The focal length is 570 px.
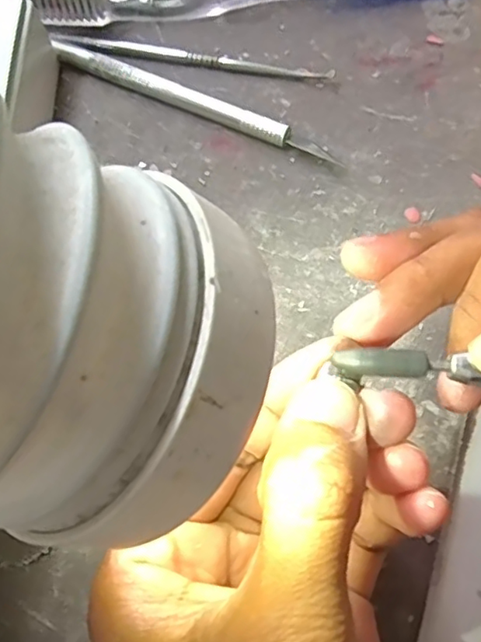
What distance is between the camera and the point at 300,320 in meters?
0.199

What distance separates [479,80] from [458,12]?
0.125ft

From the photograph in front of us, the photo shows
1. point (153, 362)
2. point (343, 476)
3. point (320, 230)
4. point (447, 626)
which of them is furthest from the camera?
point (320, 230)

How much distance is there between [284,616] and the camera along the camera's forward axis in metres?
0.094

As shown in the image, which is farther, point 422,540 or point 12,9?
point 12,9

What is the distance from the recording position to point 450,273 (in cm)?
13.1

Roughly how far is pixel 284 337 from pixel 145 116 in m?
0.111

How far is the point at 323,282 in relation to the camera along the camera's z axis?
204mm

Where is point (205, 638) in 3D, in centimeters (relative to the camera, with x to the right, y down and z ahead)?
(-0.7, 6.1, 10.6)

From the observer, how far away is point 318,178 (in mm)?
221

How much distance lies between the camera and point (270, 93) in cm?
24.0

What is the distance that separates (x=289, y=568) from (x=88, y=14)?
239mm

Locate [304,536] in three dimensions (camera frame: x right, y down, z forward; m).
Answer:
(0.011, 0.038, 0.098)

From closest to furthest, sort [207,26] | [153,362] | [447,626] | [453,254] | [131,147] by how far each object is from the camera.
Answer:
[153,362] → [453,254] → [447,626] → [131,147] → [207,26]

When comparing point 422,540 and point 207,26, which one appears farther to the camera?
point 207,26

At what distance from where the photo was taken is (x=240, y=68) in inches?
9.60

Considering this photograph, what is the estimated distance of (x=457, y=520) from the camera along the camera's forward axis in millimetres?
168

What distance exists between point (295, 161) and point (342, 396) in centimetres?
13.0

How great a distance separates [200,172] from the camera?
8.95 inches

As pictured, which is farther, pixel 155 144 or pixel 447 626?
pixel 155 144

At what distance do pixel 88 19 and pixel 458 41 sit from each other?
0.505 feet

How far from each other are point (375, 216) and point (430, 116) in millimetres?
51

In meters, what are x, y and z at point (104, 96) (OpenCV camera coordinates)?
(-0.054, -0.090, 0.247)
